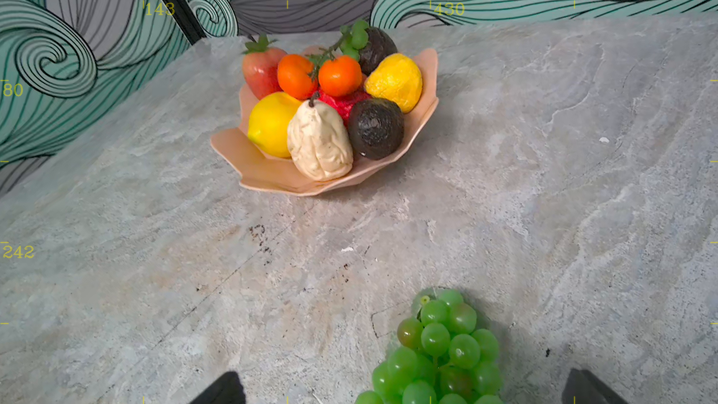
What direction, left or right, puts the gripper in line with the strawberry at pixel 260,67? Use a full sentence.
Measured against the claw, the strawberry at pixel 260,67 lies left.
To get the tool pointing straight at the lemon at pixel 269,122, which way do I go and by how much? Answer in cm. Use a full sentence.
The horizontal and vertical correction to target the lemon at pixel 269,122 is 13.3 cm left and 0.5 cm up.
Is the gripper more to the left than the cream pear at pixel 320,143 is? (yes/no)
No.
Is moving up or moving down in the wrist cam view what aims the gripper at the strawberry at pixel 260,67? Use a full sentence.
Going by the hand-eye camera, the hand must shift toward the strawberry at pixel 260,67 up.
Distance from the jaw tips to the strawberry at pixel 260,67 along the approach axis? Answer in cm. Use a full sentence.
To be level with the strawberry at pixel 260,67, the gripper must still advance 33.0 cm.
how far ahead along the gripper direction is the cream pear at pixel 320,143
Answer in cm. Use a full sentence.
Only counting the approach direction, the cream pear at pixel 320,143 is forward of the fingertip plane by 23.0 cm.
